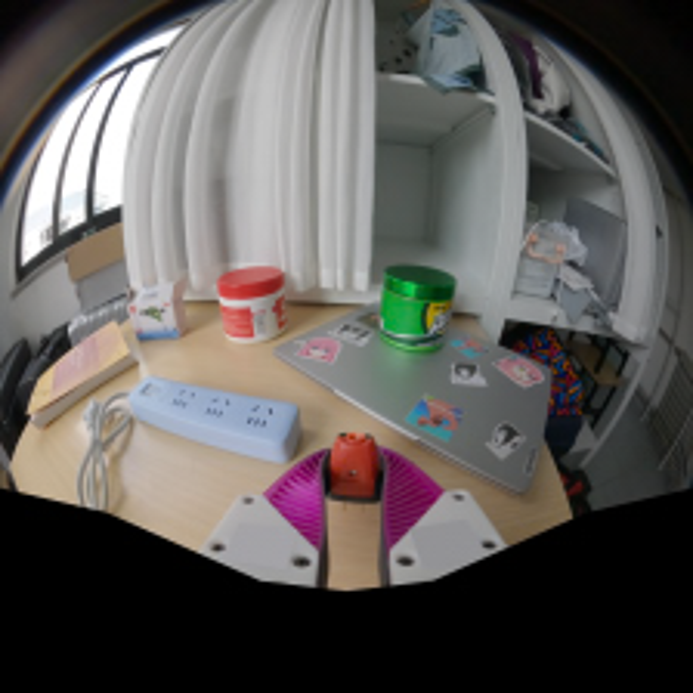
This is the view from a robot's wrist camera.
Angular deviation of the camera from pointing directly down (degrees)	59
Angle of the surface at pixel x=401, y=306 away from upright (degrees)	3
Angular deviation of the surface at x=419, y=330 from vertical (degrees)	1
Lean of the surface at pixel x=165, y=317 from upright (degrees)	4
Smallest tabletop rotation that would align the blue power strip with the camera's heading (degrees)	83
